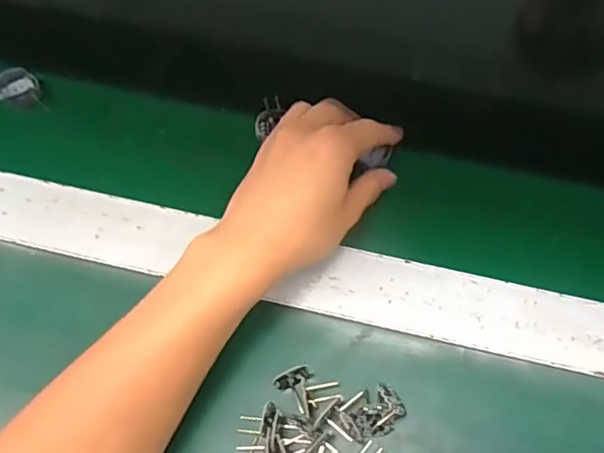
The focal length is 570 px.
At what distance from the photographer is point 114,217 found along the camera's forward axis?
424 millimetres

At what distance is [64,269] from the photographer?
1.356ft

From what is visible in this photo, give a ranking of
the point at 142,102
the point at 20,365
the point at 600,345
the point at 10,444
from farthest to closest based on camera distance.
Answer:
the point at 142,102 → the point at 20,365 → the point at 600,345 → the point at 10,444

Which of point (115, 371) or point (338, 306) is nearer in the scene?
point (115, 371)

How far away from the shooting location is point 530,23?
1.036 meters

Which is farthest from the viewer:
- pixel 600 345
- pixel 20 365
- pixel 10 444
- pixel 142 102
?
pixel 142 102

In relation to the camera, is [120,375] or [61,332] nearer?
[120,375]

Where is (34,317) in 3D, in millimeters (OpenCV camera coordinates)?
(-169, 64, 405)

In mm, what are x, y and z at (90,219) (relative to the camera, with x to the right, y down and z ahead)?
(-137, 0, 425)

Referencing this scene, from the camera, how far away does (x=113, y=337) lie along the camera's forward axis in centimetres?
31.9

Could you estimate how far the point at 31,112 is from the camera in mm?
528

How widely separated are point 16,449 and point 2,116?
12.68 inches

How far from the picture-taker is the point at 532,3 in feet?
3.381

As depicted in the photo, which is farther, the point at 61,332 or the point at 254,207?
the point at 61,332

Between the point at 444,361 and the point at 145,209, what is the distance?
0.229m

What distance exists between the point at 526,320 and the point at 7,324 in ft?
1.097

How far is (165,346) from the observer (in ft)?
1.020

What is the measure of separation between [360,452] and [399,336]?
76 mm

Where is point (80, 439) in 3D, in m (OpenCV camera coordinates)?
(-0.105, 0.106, 0.289)

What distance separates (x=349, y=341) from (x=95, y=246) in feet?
0.608

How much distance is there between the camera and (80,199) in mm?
434

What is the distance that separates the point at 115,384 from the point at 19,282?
0.490ft

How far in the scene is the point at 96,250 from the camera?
0.419 meters
